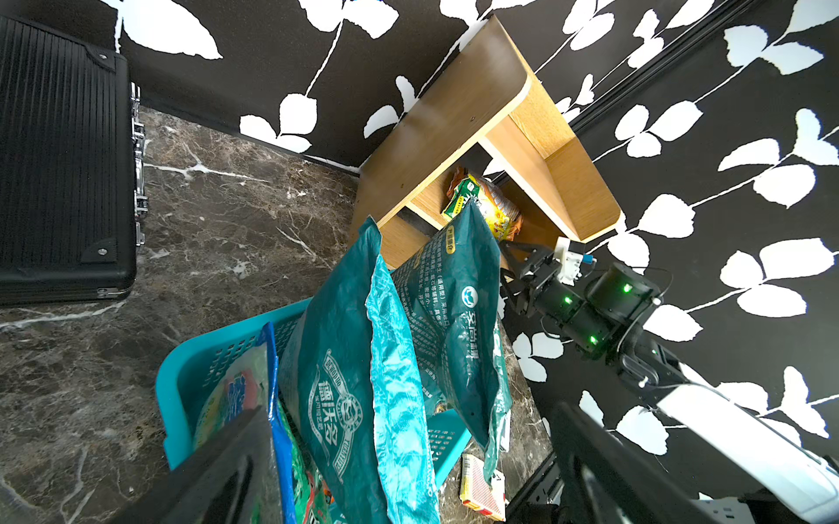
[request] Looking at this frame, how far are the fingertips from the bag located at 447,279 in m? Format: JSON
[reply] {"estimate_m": 0.114}
